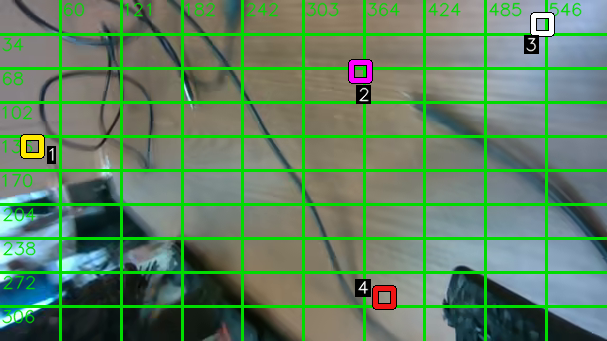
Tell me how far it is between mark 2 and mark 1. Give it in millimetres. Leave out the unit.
792
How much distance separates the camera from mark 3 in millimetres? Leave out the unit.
124
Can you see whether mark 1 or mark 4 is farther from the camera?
mark 1
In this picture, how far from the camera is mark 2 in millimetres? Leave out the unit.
189
